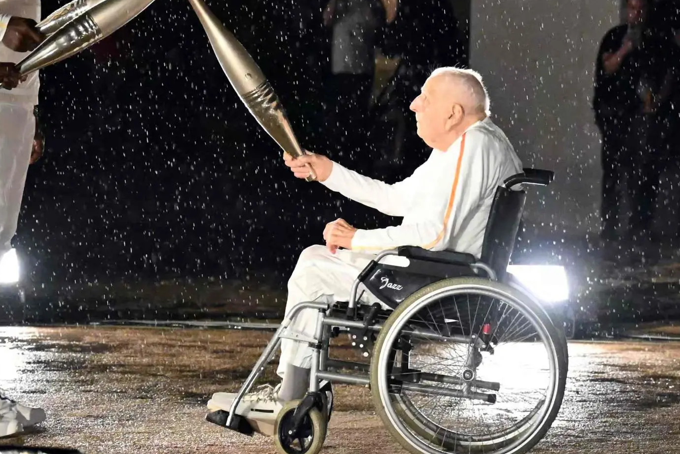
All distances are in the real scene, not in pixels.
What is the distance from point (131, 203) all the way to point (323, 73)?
213 cm

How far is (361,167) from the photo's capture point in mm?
19400

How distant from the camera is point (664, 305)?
1367cm

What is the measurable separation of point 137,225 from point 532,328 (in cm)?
1088

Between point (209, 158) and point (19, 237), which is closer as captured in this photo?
point (19, 237)

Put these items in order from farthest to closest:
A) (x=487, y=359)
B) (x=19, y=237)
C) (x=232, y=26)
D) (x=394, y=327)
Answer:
1. (x=232, y=26)
2. (x=19, y=237)
3. (x=487, y=359)
4. (x=394, y=327)

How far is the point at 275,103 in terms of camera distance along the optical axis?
27.3 feet

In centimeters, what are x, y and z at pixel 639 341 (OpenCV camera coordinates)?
(155, 59, 1190)

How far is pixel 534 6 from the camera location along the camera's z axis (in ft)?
60.0

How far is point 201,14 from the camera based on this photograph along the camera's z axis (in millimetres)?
8469

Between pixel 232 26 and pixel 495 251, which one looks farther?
pixel 232 26

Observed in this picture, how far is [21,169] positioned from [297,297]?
1262mm

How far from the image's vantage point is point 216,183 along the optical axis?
883 inches

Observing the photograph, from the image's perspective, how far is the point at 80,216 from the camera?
18.9m

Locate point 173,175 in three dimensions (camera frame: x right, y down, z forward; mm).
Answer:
(-1652, -507, 23118)

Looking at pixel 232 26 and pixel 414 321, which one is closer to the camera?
pixel 414 321

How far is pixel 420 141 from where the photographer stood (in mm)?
18432

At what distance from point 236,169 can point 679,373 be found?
13.2m

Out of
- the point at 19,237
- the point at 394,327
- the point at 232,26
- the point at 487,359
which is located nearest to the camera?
the point at 394,327

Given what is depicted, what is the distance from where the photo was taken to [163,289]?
46.2 ft

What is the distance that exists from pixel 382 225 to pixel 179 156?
6.25 meters

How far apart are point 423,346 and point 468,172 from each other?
194 centimetres

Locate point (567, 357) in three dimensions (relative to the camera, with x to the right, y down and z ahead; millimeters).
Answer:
(777, 446, 7869)
